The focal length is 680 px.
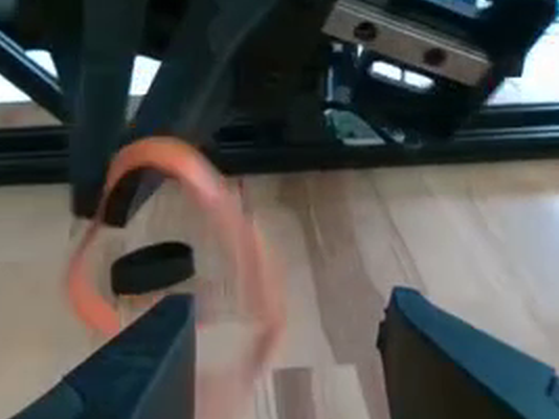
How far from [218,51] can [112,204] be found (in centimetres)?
3.9

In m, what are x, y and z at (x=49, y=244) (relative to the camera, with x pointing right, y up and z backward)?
(-0.161, -0.024, -0.464)

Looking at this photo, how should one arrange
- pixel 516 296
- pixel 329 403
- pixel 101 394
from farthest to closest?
pixel 516 296 → pixel 329 403 → pixel 101 394

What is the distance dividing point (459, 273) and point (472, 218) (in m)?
0.069

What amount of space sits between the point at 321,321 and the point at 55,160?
0.889 ft

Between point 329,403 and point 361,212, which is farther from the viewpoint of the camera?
point 361,212

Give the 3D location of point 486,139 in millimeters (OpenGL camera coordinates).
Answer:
(170, 58, -572)

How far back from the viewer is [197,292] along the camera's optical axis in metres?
0.418

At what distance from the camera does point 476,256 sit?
1.488 feet

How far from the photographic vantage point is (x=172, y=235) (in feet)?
1.547

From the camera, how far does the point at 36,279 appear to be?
0.427m

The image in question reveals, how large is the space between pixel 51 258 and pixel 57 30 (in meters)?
0.311

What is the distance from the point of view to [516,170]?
55.7 centimetres

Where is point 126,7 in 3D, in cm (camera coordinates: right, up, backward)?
(-3.0, 4.0, -13.3)

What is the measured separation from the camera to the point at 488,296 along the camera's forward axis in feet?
1.365

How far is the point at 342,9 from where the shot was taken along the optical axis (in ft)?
0.582

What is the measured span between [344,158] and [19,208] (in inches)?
10.19

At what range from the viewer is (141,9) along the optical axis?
5.24 inches

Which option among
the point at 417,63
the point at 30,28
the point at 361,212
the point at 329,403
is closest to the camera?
the point at 30,28

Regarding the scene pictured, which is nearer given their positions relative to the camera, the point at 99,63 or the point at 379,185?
the point at 99,63

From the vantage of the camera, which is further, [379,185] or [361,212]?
[379,185]

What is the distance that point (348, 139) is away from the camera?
0.563 metres

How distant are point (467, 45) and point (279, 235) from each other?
29.9cm
